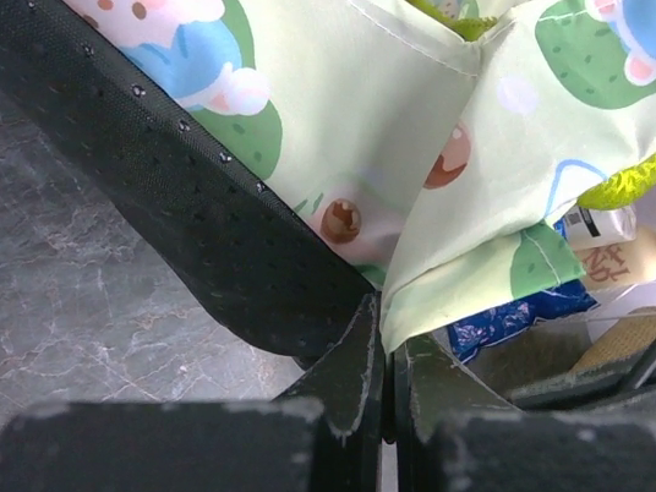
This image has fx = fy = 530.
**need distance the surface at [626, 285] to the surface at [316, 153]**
approx 26 in

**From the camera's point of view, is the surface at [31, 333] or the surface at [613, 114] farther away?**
That's the surface at [31, 333].

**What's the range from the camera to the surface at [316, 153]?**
Maybe 6 in.

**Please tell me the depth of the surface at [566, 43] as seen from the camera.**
Around 5 in.

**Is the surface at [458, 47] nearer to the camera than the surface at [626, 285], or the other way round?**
It's the surface at [458, 47].

